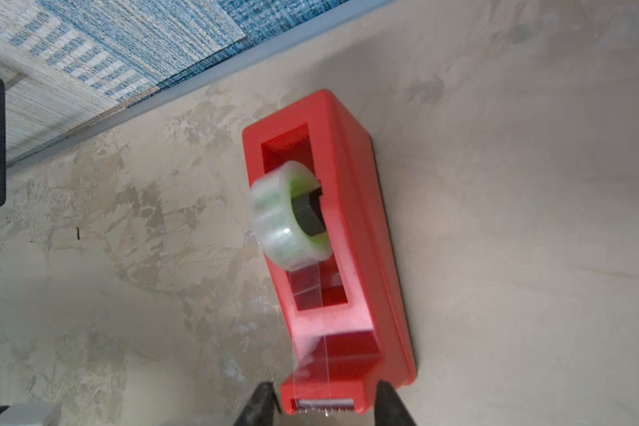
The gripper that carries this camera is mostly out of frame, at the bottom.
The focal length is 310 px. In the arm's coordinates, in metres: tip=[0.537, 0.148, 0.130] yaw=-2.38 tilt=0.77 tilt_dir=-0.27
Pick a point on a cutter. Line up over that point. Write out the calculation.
Cutter: at (324, 403)
Spot straight below the gripper: (382, 364)
Offset right in the image ~ -0.021 m
Offset up in the image ~ -0.015 m
Image right, in the arm's axes = (cos(yaw), sin(yaw)) = (cos(-2.38), sin(-2.38)) = (-0.724, -0.690)
Image up, in the arm's axes = (-sin(yaw), cos(yaw)) = (0.690, -0.724)
Move = offset right * image right + offset up * image up = -0.021 * (-0.724, -0.690) + (-0.015) * (0.690, -0.724) = (0.005, 0.025) m
Goal = tip + move = (0.537, 0.148) + (0.005, 0.025) = (0.542, 0.173) m
Distance to move = sqrt(0.005**2 + 0.025**2) = 0.025 m
Lined up before moving (within 0.02 m)? 0.025 >= 0.02, so no
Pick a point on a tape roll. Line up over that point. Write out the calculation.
Tape roll: at (290, 216)
Spot straight below the gripper: (382, 364)
Offset right in the image ~ -0.031 m
Offset up in the image ~ 0.064 m
Image right, in the arm's axes = (cos(yaw), sin(yaw)) = (cos(-2.38), sin(-2.38)) = (-0.724, -0.690)
Image up, in the arm's axes = (-sin(yaw), cos(yaw)) = (0.690, -0.724)
Move = offset right * image right + offset up * image up = -0.031 * (-0.724, -0.690) + 0.064 * (0.690, -0.724) = (0.067, -0.025) m
Goal = tip + move = (0.537, 0.148) + (0.067, -0.025) = (0.604, 0.123) m
Distance to move = sqrt(0.067**2 + (-0.025)**2) = 0.072 m
Lined up before moving (within 0.02 m)? 0.072 >= 0.02, so no
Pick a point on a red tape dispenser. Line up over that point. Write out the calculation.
Red tape dispenser: at (337, 253)
Spot straight below the gripper: (382, 364)
Offset right in the image ~ -0.016 m
Offset up in the image ~ 0.050 m
Image right, in the arm's axes = (cos(yaw), sin(yaw)) = (cos(-2.38), sin(-2.38)) = (-0.724, -0.690)
Image up, in the arm's axes = (-sin(yaw), cos(yaw)) = (0.690, -0.724)
Move = offset right * image right + offset up * image up = -0.016 * (-0.724, -0.690) + 0.050 * (0.690, -0.724) = (0.046, -0.025) m
Goal = tip + move = (0.537, 0.148) + (0.046, -0.025) = (0.583, 0.123) m
Distance to move = sqrt(0.046**2 + (-0.025)**2) = 0.052 m
Lined up before moving (within 0.02 m)? 0.052 >= 0.02, so no
